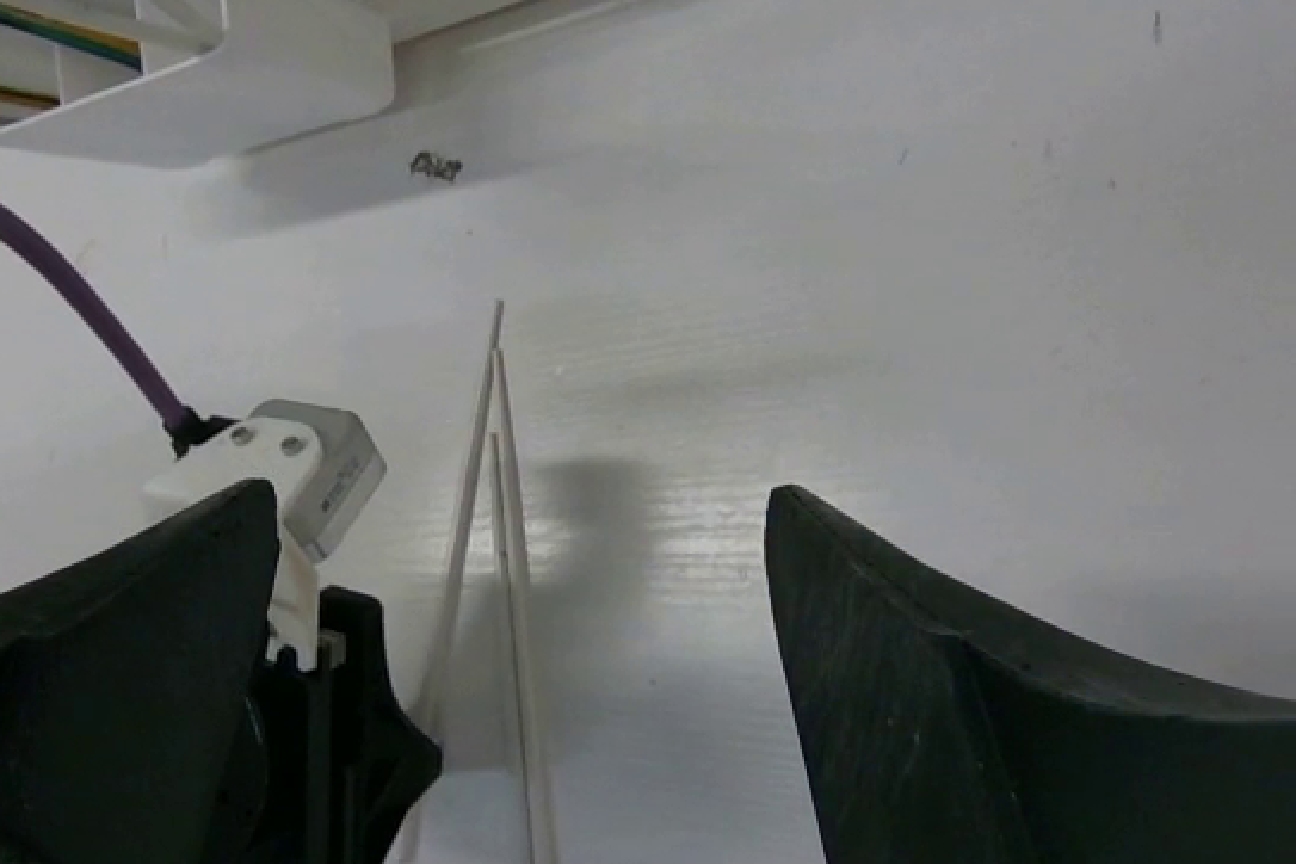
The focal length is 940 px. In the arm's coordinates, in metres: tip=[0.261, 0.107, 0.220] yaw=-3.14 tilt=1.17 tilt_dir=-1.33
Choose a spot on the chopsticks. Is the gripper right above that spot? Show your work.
Chopsticks: pixel (521, 633)
Where the gripper would land: (820, 564)
Gap right in the image ~ -0.117 m
Gap up in the image ~ -0.026 m
Image right, in the arm's axes = (cos(yaw), sin(yaw)) = (cos(-3.14), sin(-3.14)) = (-1.000, -0.002)
Image up, in the arm's axes = (-sin(yaw), cos(yaw)) = (0.002, -1.000)
Move = gap right * image right + gap up * image up = -0.117 * (-1.000, -0.002) + (-0.026) * (0.002, -1.000) = (0.117, 0.026) m
Target = tip + move = (0.261, 0.107) + (0.117, 0.026) = (0.378, 0.133) m
Length of the move = sqrt(0.117**2 + 0.026**2) = 0.120 m
Lined up (within 0.02 m)? 0.120 >= 0.02, so no
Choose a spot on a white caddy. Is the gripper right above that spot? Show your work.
White caddy: pixel (282, 58)
Where the gripper would land: (820, 564)
Gap right in the image ~ -0.154 m
Gap up in the image ~ 0.176 m
Image right, in the arm's axes = (cos(yaw), sin(yaw)) = (cos(-3.14), sin(-3.14)) = (-1.000, -0.002)
Image up, in the arm's axes = (-sin(yaw), cos(yaw)) = (0.002, -1.000)
Move = gap right * image right + gap up * image up = -0.154 * (-1.000, -0.002) + 0.176 * (0.002, -1.000) = (0.154, -0.176) m
Target = tip + move = (0.261, 0.107) + (0.154, -0.176) = (0.415, -0.069) m
Length of the move = sqrt(0.154**2 + (-0.176)**2) = 0.234 m
Lined up (within 0.02 m)? 0.234 >= 0.02, so no
